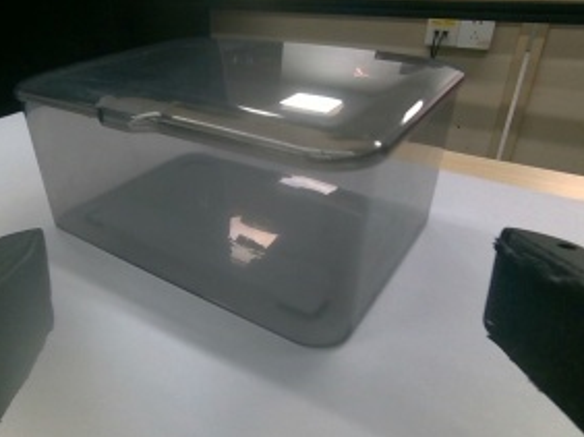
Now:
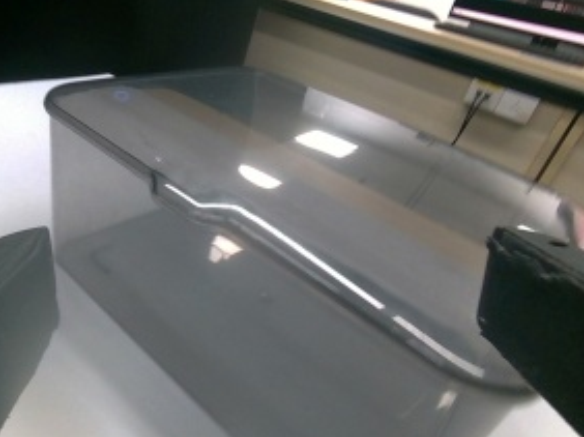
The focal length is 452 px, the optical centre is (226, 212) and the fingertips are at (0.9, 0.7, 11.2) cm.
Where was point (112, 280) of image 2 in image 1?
[105, 229]
